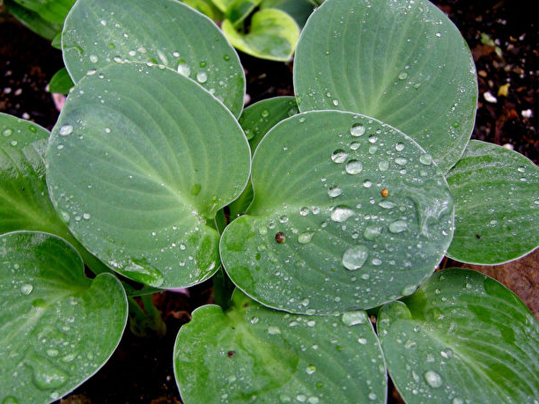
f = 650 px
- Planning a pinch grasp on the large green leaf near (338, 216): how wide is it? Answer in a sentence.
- The estimated width of the large green leaf near (338, 216) is 4 in.
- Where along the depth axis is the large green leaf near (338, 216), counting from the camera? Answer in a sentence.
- The large green leaf near (338, 216) has a depth from the camera of 11 in.
